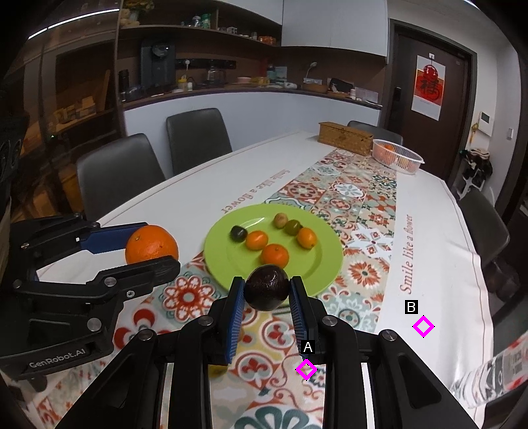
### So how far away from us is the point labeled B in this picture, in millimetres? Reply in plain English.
214 millimeters or so.

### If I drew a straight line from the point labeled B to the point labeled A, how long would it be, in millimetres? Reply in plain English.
They're about 195 millimeters apart.

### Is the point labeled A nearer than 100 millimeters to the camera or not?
no

